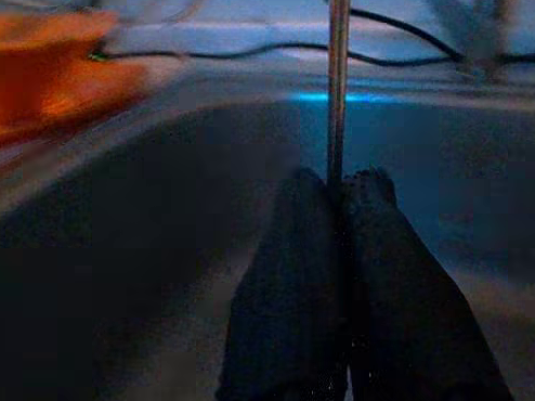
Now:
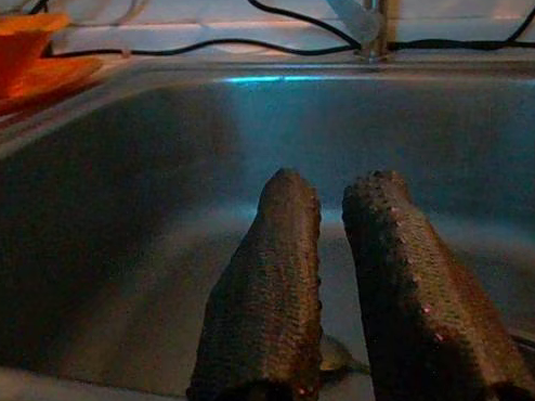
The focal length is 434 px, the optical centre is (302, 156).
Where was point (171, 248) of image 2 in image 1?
[218, 292]
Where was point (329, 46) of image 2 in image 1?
[419, 56]
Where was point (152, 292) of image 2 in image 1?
[192, 348]
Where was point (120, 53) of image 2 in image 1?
[176, 56]
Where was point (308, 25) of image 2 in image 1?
[393, 30]
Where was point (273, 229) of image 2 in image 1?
on the gripper
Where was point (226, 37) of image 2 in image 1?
[297, 41]
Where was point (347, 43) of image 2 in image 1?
[443, 54]
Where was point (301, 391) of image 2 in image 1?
on the gripper
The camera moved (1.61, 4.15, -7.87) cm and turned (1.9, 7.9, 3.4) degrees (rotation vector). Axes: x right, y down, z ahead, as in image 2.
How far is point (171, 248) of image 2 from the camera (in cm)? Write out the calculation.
Same point in image 1: (218, 292)
Lens distortion: small
Without the rotation = (218, 292) rotated by (-1.9, -7.9, -3.4) degrees = (162, 320)
Parallax in y = 320 - 248 = 72 px
Pixels from centre = 320 - 156 = 164 px
Depth = (focal length * move down - pixels from centre * move ahead) / parallax = (434 * 4.15 - 164 * (-7.87)) / 72 = (1801.1 - (-1290.68)) / 72 = 3091.78 / 72 = 42.9 cm
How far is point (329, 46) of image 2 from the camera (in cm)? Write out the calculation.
Same point in image 1: (419, 56)
Lens distortion: small
Without the rotation = (419, 56) rotated by (-1.9, -7.9, -3.4) degrees = (351, 69)
Parallax in y = 69 - 46 = 23 px
Pixels from centre = 69 - 156 = -87 px
Depth = (focal length * move down - pixels from centre * move ahead) / parallax = (434 * 4.15 - (-87) * (-7.87)) / 23 = (1801.1 - 684.69) / 23 = 1116.41 / 23 = 48.5 cm
